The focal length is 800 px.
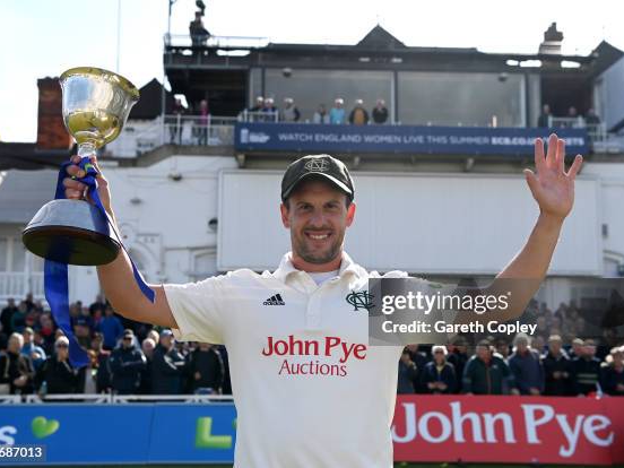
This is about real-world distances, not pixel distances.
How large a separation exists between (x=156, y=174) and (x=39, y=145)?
856 centimetres

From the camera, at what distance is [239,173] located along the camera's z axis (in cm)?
2453

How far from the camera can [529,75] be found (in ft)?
94.9

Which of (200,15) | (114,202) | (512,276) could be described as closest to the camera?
(512,276)

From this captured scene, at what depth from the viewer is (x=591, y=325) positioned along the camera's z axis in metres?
3.96

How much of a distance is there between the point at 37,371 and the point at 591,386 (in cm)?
854

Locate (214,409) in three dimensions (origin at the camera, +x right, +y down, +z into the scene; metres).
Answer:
(-1.38, 2.48, 11.29)

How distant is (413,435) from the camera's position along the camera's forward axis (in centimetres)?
1136

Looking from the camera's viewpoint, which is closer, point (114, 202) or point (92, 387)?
point (92, 387)

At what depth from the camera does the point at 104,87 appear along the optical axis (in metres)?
3.37

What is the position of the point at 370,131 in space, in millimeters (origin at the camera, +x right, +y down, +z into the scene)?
(1768, -3109, 24310)

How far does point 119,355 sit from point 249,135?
12.7 metres

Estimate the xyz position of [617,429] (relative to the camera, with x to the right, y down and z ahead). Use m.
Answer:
(4.32, 2.75, 11.32)

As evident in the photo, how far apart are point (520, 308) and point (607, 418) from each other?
945 cm

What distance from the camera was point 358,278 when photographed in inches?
122

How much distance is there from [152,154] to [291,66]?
6.68 metres

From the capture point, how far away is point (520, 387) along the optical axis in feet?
40.2

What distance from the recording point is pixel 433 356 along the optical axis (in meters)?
12.6

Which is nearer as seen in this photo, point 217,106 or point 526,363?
point 526,363

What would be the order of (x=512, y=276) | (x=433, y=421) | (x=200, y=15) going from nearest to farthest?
(x=512, y=276)
(x=433, y=421)
(x=200, y=15)

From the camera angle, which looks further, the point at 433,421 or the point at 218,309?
the point at 433,421

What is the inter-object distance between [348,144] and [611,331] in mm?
20556

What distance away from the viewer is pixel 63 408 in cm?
1107
